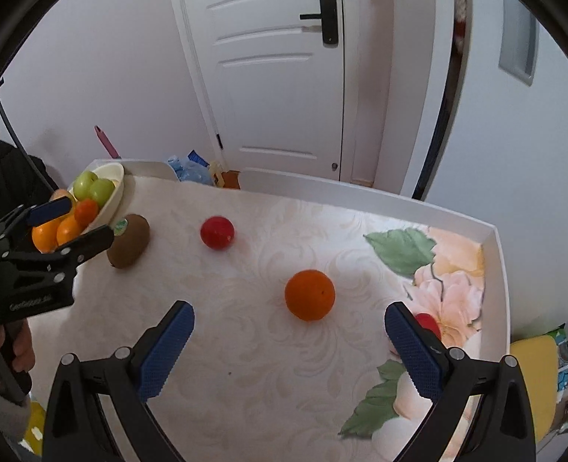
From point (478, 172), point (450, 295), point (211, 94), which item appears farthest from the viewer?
point (211, 94)

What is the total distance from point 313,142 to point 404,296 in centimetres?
108.8

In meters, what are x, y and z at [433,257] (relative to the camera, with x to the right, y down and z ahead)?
(0.135, 0.023, 0.174)

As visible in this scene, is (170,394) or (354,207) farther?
(354,207)

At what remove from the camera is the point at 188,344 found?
0.507 feet

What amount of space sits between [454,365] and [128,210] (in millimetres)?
362

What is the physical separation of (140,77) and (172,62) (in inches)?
8.34

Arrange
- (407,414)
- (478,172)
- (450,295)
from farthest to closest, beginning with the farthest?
(478,172) > (450,295) > (407,414)

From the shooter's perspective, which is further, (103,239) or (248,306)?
(248,306)

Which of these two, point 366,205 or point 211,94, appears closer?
point 366,205

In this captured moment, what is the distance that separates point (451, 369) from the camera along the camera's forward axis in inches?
2.02

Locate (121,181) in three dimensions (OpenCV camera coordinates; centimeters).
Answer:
(-23.3, -7.3, 26.3)

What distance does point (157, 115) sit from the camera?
0.89 metres

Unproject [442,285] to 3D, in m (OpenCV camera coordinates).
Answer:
(0.138, 0.046, 0.159)

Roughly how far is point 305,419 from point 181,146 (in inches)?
51.00

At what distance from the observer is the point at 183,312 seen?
0.09 metres

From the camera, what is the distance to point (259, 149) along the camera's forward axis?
4.217 ft

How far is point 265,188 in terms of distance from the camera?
0.765ft

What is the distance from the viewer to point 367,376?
128 mm

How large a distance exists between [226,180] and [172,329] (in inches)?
57.38

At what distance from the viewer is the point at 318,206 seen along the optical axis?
0.22 m

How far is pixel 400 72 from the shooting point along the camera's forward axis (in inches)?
15.33

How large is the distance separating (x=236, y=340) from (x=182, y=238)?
0.402ft
